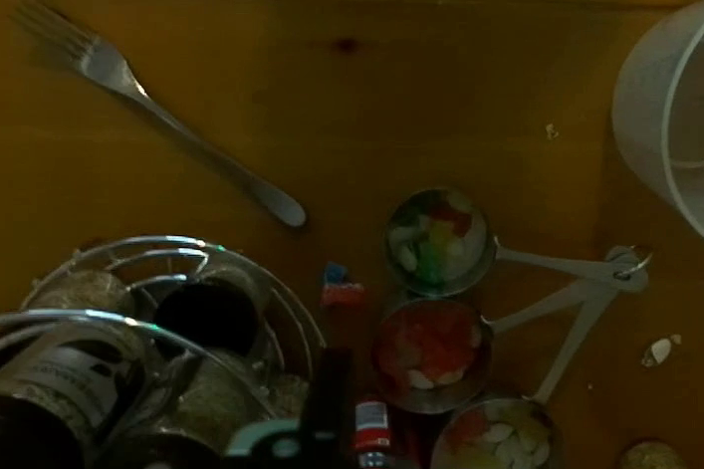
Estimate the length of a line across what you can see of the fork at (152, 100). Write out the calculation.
Real span ≈ 18.8 cm
Edges: (19, 3), (305, 212)
Span in the image = √((305 − 19)² + (212 − 3)²) = 354 px
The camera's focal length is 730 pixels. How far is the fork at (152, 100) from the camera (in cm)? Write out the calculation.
Distance = focal length × real span ÷ span in the image = 730 × 18.8 ÷ 354 = 38.8 cm
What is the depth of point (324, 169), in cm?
42.6
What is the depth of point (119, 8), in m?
0.397
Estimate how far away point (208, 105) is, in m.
0.413
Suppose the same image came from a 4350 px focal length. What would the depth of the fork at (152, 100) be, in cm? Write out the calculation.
Distance = focal length × real span ÷ span in the image = 4350 × 18.8 ÷ 354 = 231.0 cm
